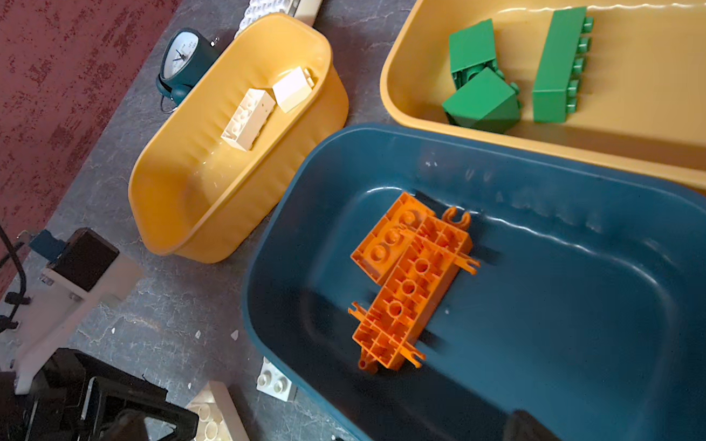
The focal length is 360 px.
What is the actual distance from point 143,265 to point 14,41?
44.1 centimetres

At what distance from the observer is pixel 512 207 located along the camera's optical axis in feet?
0.805

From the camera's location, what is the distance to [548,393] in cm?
21.1

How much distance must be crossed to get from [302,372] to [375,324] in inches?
2.26

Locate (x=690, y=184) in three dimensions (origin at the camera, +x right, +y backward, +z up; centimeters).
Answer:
(14.2, -16.9, 1.4)

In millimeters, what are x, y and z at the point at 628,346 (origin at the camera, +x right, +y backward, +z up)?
(144, -204, -63)

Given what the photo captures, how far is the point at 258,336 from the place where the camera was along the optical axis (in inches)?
9.05

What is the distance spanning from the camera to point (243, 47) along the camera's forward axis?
0.396 metres

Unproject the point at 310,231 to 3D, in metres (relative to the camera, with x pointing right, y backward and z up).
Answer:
(-0.036, -0.294, -0.008)

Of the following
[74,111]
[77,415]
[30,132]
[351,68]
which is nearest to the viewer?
[77,415]

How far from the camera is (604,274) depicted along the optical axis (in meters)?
0.221

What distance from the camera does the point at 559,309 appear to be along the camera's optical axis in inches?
8.83

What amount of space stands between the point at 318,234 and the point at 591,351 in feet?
0.630

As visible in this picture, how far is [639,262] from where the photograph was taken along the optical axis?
212mm

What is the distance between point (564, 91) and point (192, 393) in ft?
1.197

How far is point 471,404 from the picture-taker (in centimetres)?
22.3

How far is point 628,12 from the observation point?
10.91 inches

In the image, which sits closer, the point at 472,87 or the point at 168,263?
the point at 472,87

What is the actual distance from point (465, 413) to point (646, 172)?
0.150m

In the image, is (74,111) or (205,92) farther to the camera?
(74,111)

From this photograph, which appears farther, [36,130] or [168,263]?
[36,130]

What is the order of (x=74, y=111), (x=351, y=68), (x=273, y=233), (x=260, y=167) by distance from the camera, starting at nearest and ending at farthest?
(x=273, y=233) < (x=260, y=167) < (x=351, y=68) < (x=74, y=111)

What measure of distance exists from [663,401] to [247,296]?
0.233 metres
